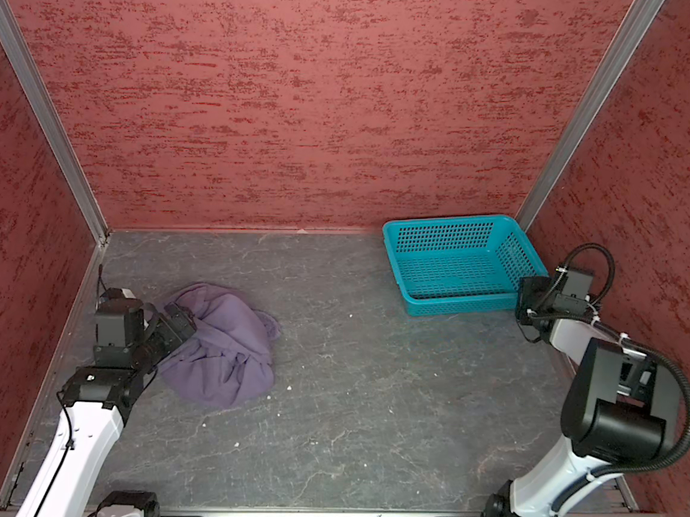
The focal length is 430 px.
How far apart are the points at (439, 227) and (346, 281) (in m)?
0.280
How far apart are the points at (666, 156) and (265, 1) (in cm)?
77.9
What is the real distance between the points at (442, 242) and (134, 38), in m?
0.874
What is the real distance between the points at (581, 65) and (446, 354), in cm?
68.1
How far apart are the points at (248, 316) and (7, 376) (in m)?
0.493
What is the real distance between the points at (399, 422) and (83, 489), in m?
0.627
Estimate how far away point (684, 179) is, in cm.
74.3
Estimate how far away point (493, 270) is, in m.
1.147
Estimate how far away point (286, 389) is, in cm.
93.8
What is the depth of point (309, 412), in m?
0.909
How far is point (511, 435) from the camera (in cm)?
88.2
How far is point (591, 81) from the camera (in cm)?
93.0
